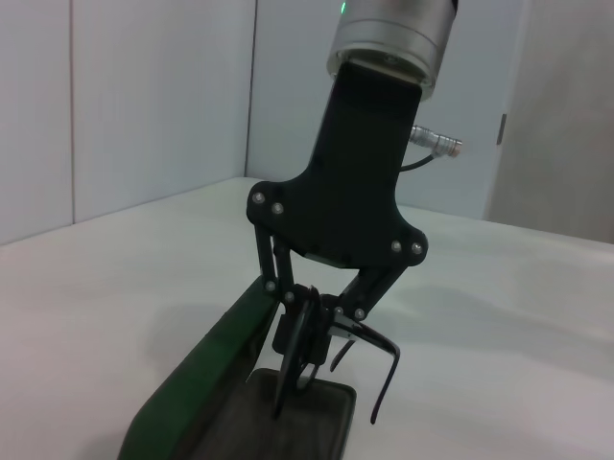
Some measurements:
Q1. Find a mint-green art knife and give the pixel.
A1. No mint-green art knife in this image.

Q2. Locate a pale wall with one point.
A2. (x=144, y=95)

Q3. Which is the more distant of point (x=372, y=408) and point (x=452, y=186)?
A3. Point (x=452, y=186).

